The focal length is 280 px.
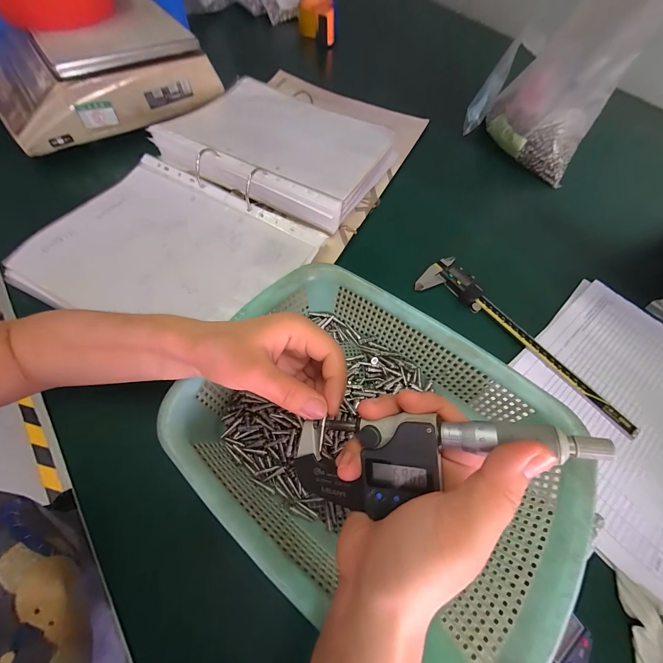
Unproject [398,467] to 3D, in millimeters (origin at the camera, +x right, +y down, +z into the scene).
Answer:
(37, 75, 156)

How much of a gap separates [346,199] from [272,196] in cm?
10.4

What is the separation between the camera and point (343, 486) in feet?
0.58

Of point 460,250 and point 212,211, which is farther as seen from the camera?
point 460,250

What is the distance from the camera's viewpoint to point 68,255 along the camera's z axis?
340 millimetres

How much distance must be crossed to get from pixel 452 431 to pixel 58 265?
1.453 ft

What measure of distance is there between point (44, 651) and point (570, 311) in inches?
21.74

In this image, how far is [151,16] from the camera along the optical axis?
1.476ft

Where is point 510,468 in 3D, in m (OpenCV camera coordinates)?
(0.077, 0.058, 0.121)

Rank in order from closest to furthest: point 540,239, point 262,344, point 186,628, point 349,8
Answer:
point 262,344
point 186,628
point 540,239
point 349,8

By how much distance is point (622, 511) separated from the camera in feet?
0.87

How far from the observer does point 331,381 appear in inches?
7.48

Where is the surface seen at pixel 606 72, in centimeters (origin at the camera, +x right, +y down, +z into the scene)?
(39.9, -37.6, 41.2)

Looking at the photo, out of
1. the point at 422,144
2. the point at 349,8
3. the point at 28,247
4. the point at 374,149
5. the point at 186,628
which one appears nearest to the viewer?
the point at 186,628

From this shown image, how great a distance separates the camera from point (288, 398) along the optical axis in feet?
0.58

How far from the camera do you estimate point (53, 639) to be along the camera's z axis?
0.545 feet

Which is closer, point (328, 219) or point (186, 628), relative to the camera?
point (186, 628)

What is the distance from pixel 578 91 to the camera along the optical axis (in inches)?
16.78

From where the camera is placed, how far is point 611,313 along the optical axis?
0.37 metres

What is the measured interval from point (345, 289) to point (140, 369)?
0.20 m

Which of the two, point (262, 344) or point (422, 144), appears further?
point (422, 144)

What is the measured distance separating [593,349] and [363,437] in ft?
1.16

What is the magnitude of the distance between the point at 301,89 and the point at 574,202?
0.58 meters
